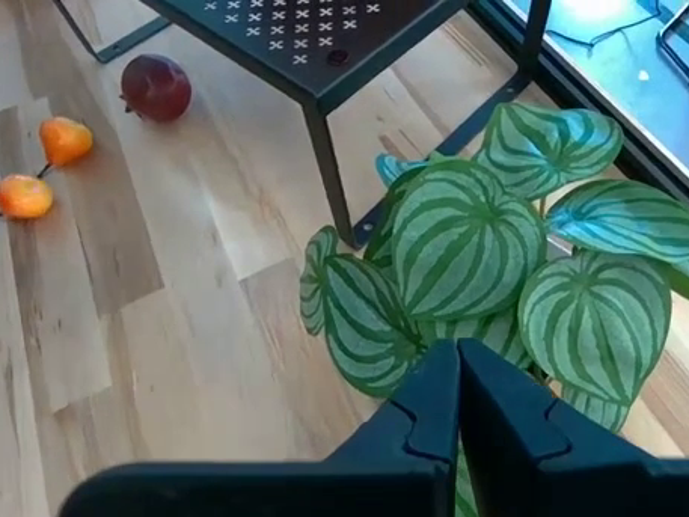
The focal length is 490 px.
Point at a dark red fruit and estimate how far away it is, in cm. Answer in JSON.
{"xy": [157, 89], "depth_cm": 36.5}
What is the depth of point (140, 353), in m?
0.297
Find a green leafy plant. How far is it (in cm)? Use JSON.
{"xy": [453, 279], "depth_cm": 18.0}
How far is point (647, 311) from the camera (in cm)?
17.4
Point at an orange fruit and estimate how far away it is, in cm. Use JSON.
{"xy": [64, 134], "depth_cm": 35.4}
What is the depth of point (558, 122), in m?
0.192
